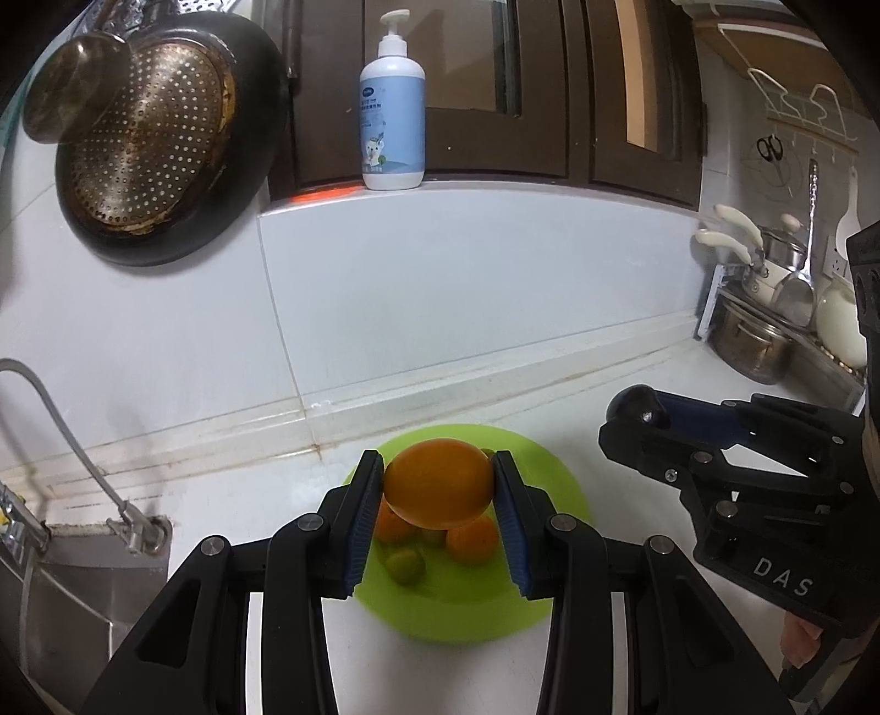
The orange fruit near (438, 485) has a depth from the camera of 10 centimetres.
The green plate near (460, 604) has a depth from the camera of 20 centimetres.
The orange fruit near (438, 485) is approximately 4 centimetres in width.
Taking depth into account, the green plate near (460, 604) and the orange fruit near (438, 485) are 17 centimetres apart.
